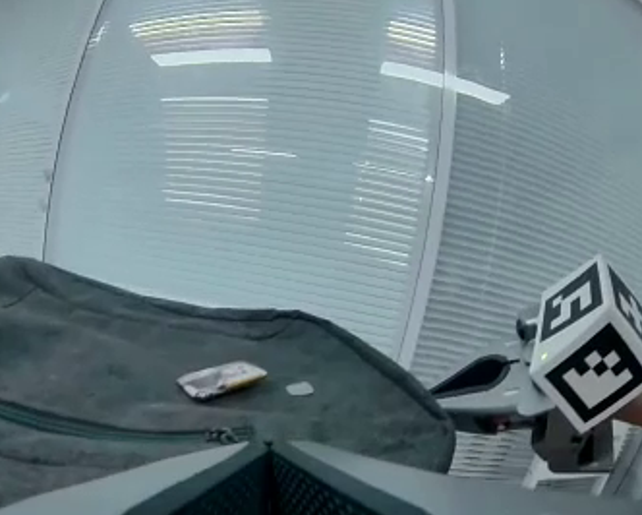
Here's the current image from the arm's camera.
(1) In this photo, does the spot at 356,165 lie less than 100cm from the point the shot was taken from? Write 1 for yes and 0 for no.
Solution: 1
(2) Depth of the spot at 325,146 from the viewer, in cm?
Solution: The camera is 72.3cm from the spot at 325,146.
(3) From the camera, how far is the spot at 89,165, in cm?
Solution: Around 70.9cm.
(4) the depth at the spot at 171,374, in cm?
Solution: That's 20.5cm.
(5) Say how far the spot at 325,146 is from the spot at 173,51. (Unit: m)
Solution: That's roughly 0.552m.
